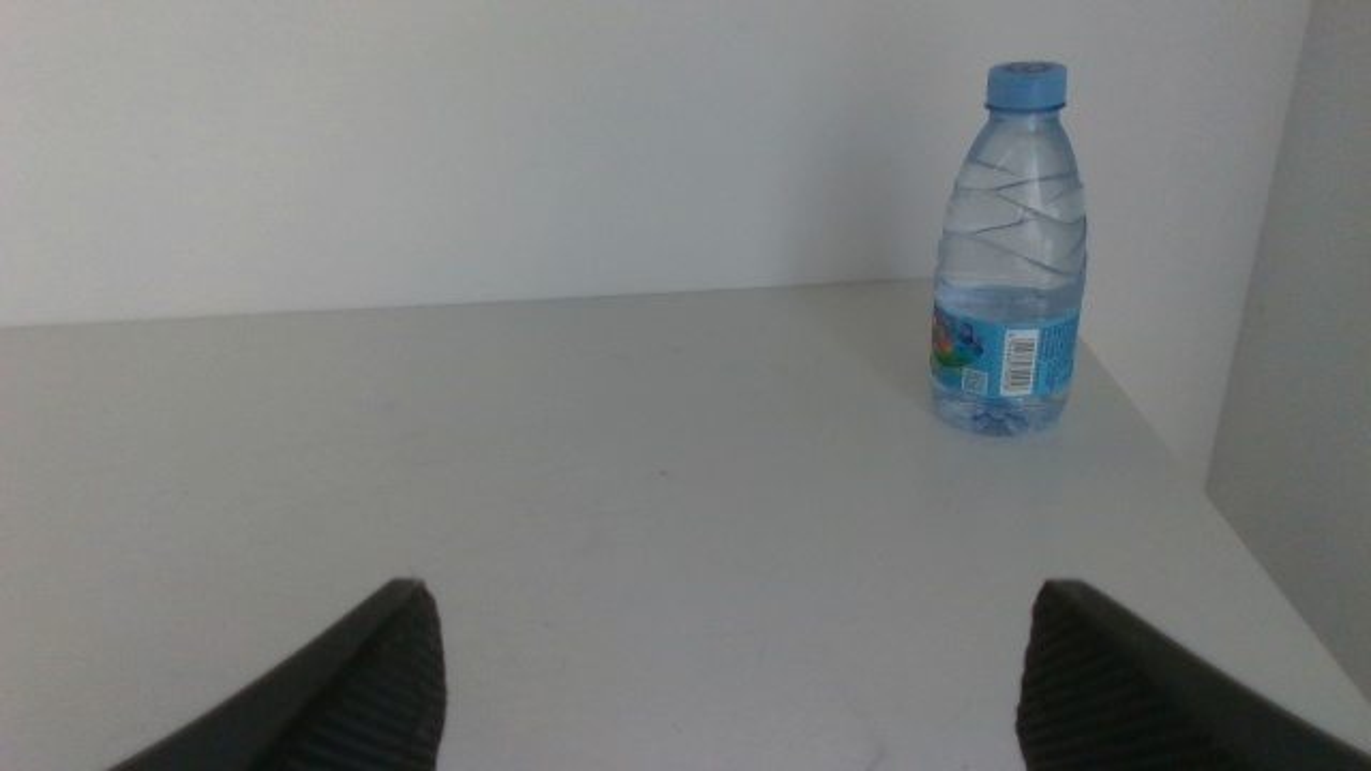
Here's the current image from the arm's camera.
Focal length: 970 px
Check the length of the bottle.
6.5 inches.
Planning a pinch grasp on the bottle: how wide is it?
2.4 inches.
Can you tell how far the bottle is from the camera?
16.6 inches.
